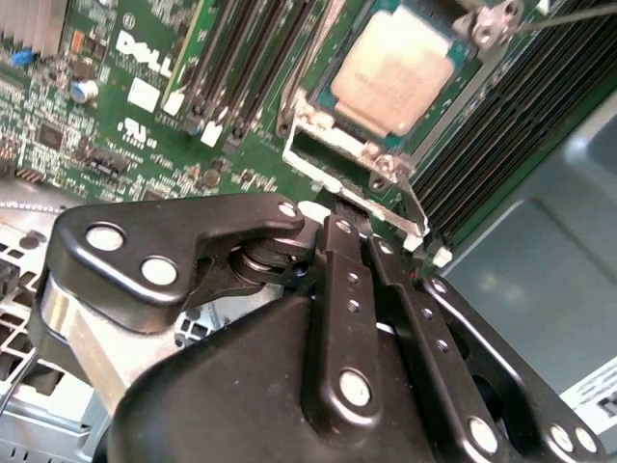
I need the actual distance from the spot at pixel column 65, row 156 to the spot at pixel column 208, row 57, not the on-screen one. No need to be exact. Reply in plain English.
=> distance from the spot at pixel column 65, row 156 to the spot at pixel column 208, row 57 is roughly 98 mm
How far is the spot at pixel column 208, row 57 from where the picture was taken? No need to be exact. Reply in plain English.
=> In this image, the depth of the spot at pixel column 208, row 57 is roughly 166 mm.
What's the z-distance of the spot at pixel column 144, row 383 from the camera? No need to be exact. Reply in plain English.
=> The picture puts the spot at pixel column 144, row 383 at a depth of 56 mm.
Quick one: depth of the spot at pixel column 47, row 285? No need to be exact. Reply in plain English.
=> The distance from the camera to the spot at pixel column 47, row 285 comes out to 72 mm.
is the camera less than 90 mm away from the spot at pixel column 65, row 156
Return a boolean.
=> false
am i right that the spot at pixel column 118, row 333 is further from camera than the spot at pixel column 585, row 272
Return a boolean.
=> false
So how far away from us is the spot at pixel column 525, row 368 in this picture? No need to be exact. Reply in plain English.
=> The camera sees the spot at pixel column 525, row 368 at a depth of 99 mm.
